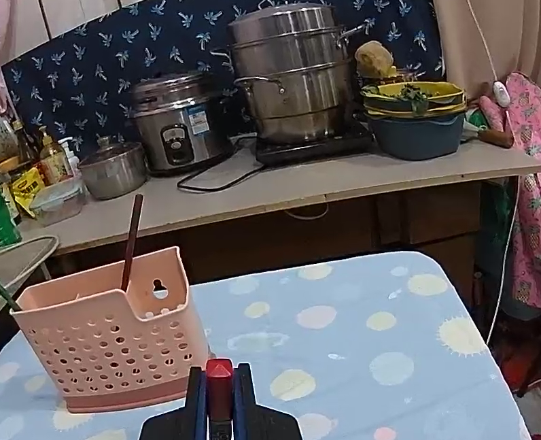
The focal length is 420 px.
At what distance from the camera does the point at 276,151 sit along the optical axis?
0.984 metres

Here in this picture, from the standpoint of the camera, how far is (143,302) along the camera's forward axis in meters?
0.437

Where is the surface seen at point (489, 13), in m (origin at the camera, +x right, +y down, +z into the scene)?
(0.649, -0.617, 1.007)

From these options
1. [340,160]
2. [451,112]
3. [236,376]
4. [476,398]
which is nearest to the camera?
[236,376]

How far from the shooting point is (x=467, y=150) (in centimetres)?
90.1

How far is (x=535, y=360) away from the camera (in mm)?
1067

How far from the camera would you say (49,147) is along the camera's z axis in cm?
117.4

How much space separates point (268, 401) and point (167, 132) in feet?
2.669

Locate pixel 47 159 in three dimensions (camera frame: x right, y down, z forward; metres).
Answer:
(-0.673, -0.204, 1.160)

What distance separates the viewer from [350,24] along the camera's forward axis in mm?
1193

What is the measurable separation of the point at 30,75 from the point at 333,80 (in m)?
1.018

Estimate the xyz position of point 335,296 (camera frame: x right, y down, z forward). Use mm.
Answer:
(85, 97, 536)

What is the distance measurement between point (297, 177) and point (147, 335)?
23.34 inches

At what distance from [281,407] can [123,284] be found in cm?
20.3

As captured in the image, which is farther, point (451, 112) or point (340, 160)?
point (340, 160)

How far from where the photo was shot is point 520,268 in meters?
0.901

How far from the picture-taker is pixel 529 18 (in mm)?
983

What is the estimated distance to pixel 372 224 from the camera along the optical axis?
942 mm

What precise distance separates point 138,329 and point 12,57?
1391 millimetres

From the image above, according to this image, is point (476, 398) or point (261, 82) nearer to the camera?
point (476, 398)

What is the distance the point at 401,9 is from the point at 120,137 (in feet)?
3.292

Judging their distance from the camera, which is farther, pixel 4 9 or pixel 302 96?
pixel 4 9

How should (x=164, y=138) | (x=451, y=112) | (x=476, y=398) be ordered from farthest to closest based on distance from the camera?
(x=164, y=138), (x=451, y=112), (x=476, y=398)
